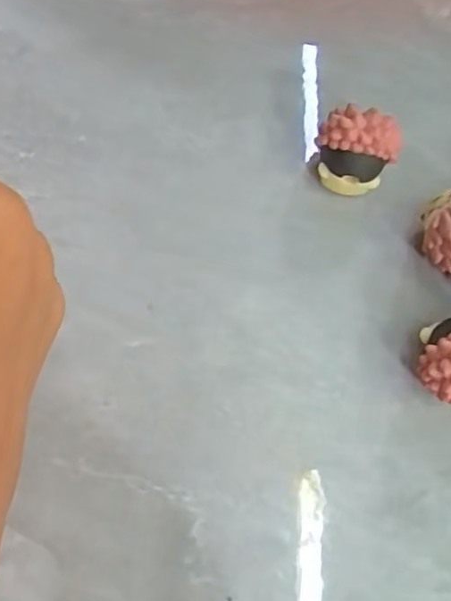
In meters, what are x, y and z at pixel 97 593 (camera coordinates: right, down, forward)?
(-0.026, 0.059, 0.135)

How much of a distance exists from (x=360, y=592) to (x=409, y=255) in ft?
0.254

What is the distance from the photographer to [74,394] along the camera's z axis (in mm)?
147

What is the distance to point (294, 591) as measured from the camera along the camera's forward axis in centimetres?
13.8

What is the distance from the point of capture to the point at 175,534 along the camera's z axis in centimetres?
13.9

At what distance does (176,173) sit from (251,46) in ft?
0.155

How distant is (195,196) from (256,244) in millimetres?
20

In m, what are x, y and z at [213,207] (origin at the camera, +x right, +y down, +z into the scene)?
(-0.003, -0.023, 0.163)

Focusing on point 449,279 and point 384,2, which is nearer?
point 449,279

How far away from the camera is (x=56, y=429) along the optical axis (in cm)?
14.4

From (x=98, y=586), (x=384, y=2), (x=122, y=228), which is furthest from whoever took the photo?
(x=384, y=2)

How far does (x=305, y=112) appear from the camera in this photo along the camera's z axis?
6.94 inches

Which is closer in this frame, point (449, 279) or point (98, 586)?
point (98, 586)

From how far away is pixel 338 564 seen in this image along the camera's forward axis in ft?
0.458

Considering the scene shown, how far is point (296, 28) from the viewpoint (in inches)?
7.23

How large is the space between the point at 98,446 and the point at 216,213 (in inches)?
2.45

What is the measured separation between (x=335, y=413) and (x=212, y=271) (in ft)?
0.144

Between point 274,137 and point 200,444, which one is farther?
point 274,137

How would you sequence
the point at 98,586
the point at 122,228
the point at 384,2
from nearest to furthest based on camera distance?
the point at 98,586, the point at 122,228, the point at 384,2

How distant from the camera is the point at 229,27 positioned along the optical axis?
18.2cm

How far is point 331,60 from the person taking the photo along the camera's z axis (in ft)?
0.594

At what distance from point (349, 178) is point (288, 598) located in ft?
0.311

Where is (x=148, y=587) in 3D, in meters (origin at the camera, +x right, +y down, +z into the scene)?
(-0.016, 0.058, 0.135)
